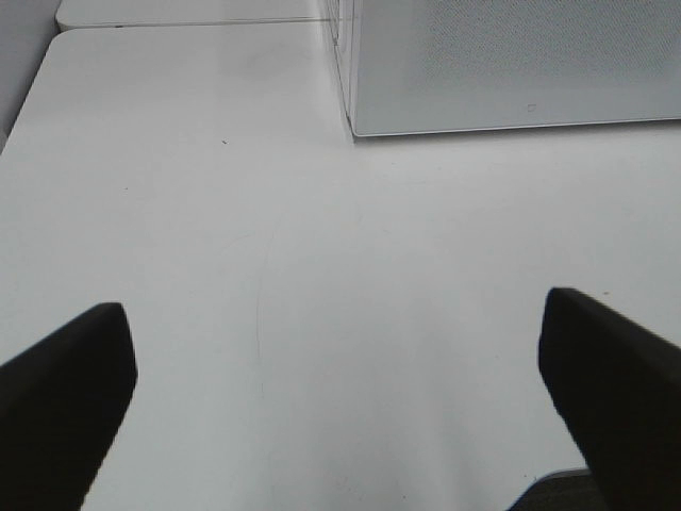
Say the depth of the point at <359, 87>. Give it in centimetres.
~47.2 centimetres
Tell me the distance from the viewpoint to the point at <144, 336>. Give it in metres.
~0.398 metres
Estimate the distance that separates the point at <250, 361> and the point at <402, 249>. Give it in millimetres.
~160 millimetres
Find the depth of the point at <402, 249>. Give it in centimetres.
~45.5 centimetres
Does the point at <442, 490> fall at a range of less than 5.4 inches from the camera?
No
